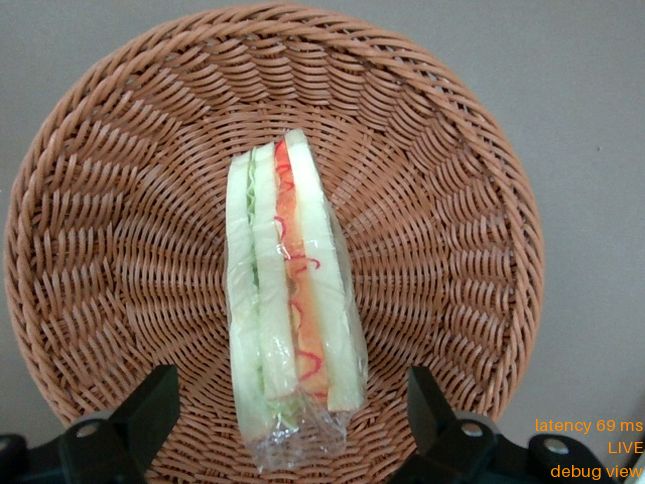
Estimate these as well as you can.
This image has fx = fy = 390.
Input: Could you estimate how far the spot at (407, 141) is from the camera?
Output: approximately 0.231m
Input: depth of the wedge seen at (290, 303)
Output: approximately 0.157m
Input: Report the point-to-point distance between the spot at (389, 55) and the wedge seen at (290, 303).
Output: approximately 0.129m
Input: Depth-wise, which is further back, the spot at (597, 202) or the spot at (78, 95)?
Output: the spot at (597, 202)
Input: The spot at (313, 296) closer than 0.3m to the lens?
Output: yes
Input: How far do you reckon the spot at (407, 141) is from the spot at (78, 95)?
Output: approximately 0.177m
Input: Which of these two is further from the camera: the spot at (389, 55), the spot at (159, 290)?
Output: the spot at (159, 290)
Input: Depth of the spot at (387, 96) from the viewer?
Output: approximately 0.210m
